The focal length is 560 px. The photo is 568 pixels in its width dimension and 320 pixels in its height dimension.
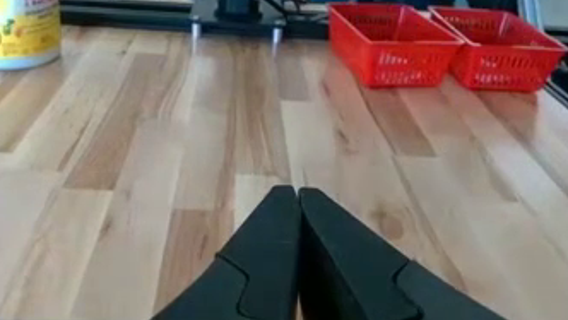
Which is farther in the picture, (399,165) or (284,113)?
(284,113)

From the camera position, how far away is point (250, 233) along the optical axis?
0.273 feet

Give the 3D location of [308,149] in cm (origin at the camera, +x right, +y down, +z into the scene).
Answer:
(2.1, -0.9, 48.3)

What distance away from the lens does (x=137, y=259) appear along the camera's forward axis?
13.55 inches

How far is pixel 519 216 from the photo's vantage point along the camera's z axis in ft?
1.388

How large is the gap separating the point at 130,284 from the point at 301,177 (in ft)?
0.551

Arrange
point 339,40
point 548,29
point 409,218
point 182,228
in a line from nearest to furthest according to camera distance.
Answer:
1. point 182,228
2. point 409,218
3. point 339,40
4. point 548,29

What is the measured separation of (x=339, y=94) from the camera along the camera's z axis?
0.589m

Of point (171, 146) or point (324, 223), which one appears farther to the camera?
point (171, 146)

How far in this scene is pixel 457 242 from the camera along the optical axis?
389 millimetres

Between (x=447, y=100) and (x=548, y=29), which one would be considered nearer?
(x=447, y=100)

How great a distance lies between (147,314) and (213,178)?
0.142 meters

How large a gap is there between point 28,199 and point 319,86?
328 millimetres

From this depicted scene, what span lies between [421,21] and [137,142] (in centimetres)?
39.1

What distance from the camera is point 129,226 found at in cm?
37.0

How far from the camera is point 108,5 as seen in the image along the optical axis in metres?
0.743

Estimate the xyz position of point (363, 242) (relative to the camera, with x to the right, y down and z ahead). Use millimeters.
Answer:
(11, 12, 82)

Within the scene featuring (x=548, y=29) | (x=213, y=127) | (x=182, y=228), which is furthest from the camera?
(x=548, y=29)

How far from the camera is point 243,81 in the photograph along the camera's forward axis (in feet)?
1.969

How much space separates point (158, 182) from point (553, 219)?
29.6cm

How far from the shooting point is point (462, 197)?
1.433ft

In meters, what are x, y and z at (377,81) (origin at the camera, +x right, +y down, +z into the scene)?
(0.101, -0.086, 0.607)

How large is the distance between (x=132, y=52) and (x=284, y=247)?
616 mm
